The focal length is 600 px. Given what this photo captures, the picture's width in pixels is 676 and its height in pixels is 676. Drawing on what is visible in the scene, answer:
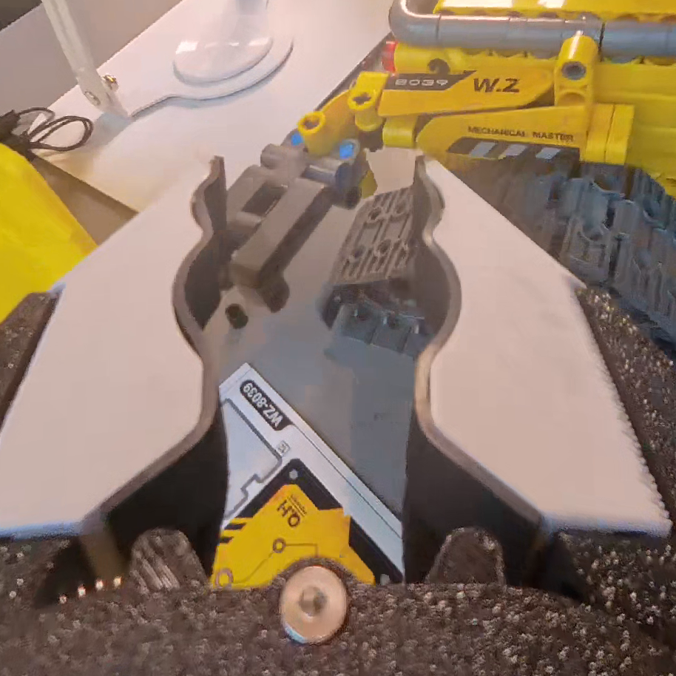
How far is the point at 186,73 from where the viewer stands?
320 millimetres

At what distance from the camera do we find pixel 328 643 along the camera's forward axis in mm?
59

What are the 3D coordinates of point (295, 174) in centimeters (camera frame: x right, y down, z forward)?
(-1.1, -4.1, 14.2)

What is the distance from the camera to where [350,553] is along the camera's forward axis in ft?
0.64

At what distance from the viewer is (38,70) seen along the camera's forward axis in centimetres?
38.2

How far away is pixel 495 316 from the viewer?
0.09 meters

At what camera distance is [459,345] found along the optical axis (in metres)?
0.09

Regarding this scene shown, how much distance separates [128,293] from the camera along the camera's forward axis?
0.09m

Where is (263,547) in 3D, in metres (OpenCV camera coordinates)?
(-0.023, 0.062, 0.200)

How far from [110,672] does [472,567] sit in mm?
33

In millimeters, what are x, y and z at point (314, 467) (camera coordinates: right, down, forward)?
(-8, 40, 209)

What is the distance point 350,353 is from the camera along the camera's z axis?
226 mm

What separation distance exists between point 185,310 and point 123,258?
0.058ft

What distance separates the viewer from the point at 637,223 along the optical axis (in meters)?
0.14
